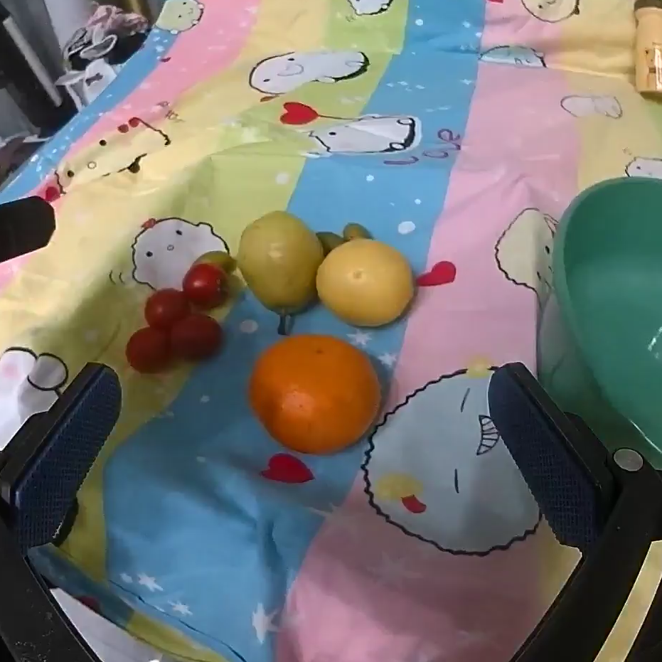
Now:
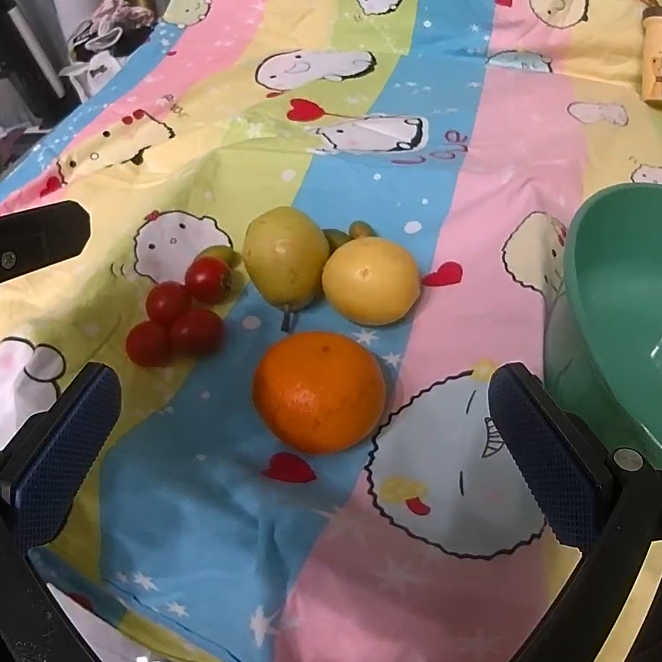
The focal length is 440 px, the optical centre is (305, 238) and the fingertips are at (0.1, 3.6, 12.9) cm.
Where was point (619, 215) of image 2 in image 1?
[611, 211]
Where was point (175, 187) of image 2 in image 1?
[171, 194]
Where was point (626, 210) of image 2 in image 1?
[618, 205]
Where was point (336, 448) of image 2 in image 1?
[332, 448]
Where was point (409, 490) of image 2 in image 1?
[405, 488]
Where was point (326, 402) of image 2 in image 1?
[321, 402]
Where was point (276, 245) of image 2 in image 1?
[271, 250]
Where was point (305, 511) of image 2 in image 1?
[302, 510]
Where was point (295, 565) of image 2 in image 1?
[294, 563]
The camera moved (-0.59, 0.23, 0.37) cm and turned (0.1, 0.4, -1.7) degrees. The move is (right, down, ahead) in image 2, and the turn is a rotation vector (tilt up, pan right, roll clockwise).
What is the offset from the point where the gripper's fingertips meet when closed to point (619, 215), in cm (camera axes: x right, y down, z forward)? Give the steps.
In image 1: (611, 211)
Lens distortion: too large to triangulate
Estimated depth ~ 22.3 cm
Right of the camera ~ 19.6 cm
Down from the camera ~ -1.4 cm
Offset = (right, down, depth) - fingertips = (19.6, -1.4, 22.3) - (0.1, 3.6, 12.9) = (19.5, -5.0, 9.4) cm
Between the fingers? no
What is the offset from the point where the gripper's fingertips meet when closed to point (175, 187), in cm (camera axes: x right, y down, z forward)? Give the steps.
In image 1: (171, 194)
Lens distortion: small
Without the rotation = (171, 194) rotated by (-0.1, -0.4, 1.7) degrees = (169, 191)
Disparity in x = 169 - 175 = -6 px, too small to triangulate
Estimated depth ~ 36.1 cm
Right of the camera ~ -11.0 cm
Down from the camera ~ -4.4 cm
Offset = (right, down, depth) - fingertips = (-11.0, -4.4, 36.1) - (0.1, 3.6, 12.9) = (-11.1, -8.0, 23.2) cm
Between the fingers? no
